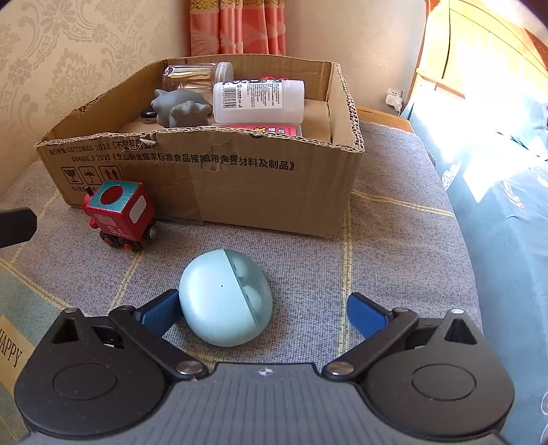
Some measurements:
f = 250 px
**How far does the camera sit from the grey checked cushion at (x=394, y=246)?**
The camera is 17.8 cm from the grey checked cushion at (x=394, y=246).

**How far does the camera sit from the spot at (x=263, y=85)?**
The camera is 19.9 cm from the spot at (x=263, y=85).

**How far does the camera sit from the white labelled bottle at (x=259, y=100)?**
The camera is 20.3 cm from the white labelled bottle at (x=259, y=100).

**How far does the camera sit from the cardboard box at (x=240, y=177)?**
The camera is 14.3 cm from the cardboard box at (x=240, y=177).

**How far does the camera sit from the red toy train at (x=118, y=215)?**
The camera is 13.4 cm from the red toy train at (x=118, y=215).

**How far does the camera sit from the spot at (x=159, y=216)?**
The camera is 18.1 cm from the spot at (x=159, y=216).

